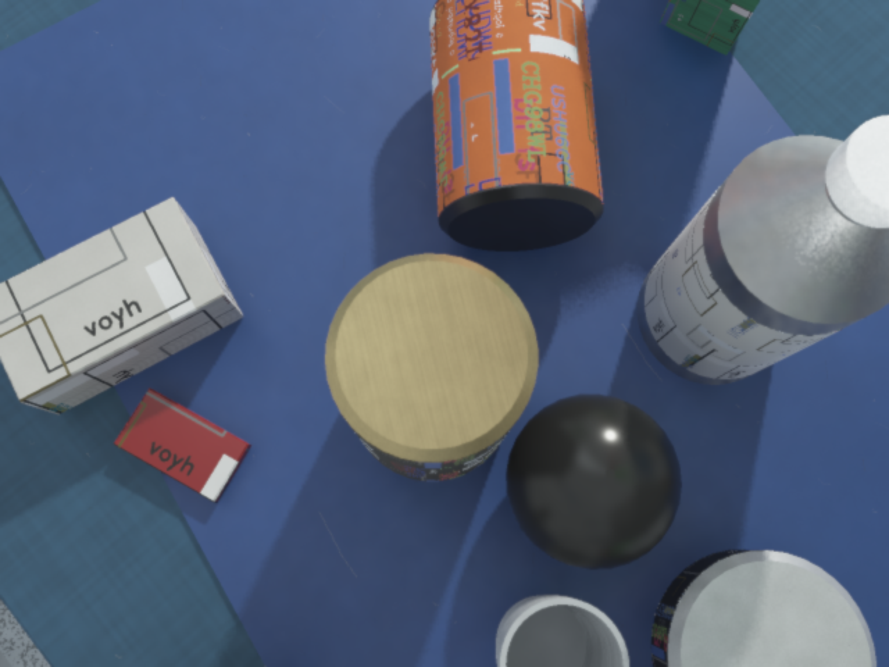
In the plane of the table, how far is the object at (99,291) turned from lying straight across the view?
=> 30°
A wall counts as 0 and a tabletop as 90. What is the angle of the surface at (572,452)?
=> 65°
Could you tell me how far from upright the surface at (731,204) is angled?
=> 33°
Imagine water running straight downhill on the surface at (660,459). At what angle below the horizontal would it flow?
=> 40°
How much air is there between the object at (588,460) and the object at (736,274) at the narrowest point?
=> 35 millimetres
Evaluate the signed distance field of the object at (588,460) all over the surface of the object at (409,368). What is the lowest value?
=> 4 millimetres
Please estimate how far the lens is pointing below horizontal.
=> 76°
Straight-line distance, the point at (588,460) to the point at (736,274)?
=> 88 millimetres
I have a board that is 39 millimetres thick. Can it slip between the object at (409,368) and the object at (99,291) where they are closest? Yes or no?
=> Yes
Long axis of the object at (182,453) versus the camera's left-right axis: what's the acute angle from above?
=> 29°
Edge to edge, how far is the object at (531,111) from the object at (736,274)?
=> 33 millimetres
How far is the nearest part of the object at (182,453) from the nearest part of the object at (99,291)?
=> 11 millimetres
